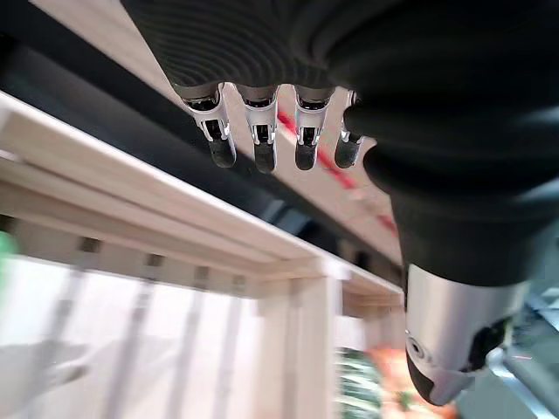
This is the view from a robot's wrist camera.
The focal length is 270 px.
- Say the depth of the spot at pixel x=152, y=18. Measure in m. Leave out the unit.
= 0.065
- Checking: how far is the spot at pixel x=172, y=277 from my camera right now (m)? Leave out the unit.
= 0.374
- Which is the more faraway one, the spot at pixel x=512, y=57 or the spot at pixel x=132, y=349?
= spot at pixel x=132, y=349
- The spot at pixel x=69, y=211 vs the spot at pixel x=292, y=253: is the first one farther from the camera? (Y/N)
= N
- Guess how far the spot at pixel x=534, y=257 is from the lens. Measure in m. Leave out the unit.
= 0.064
